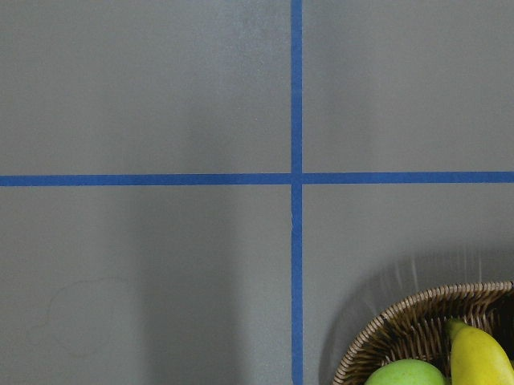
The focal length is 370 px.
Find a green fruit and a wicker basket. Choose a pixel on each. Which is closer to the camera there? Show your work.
Green fruit: pixel (402, 372), depth ≈ 28.2 cm
Wicker basket: pixel (407, 330), depth ≈ 31.7 cm
Compare the depths: 28.2 < 31.7
Closer to the camera: green fruit
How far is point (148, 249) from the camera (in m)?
0.34
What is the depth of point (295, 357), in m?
0.33
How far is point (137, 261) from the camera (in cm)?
33.7
